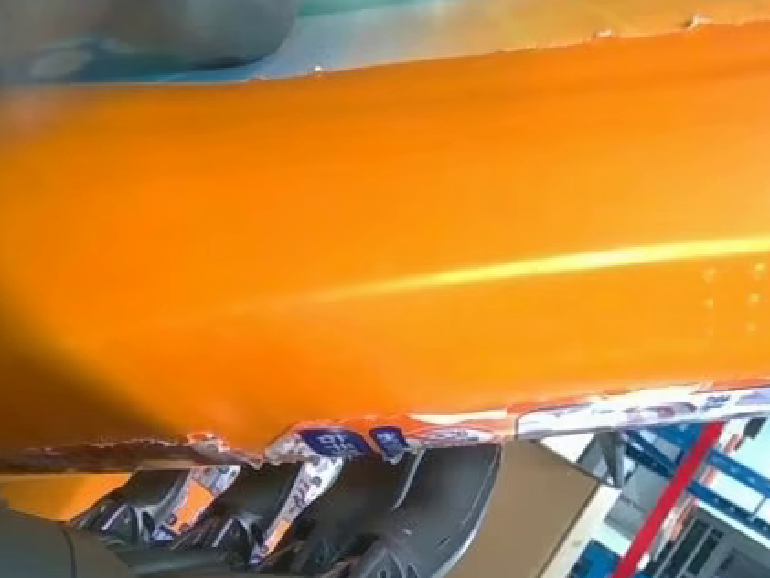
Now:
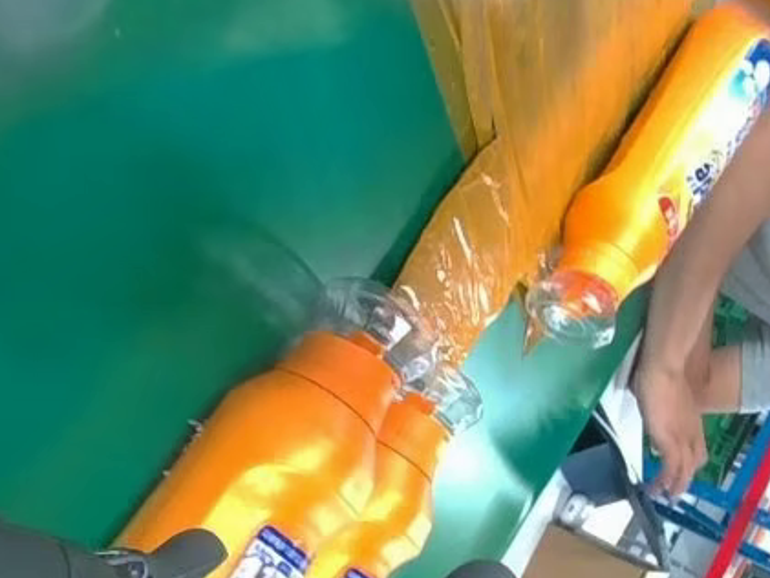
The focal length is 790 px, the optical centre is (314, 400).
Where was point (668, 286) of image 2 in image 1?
hidden
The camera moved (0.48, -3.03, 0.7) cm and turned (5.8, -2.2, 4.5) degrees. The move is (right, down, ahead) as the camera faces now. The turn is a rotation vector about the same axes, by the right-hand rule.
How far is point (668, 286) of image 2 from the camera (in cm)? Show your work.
Match in image 1: hidden, so can't triangulate
Depth by eye ≈ 80.2 cm
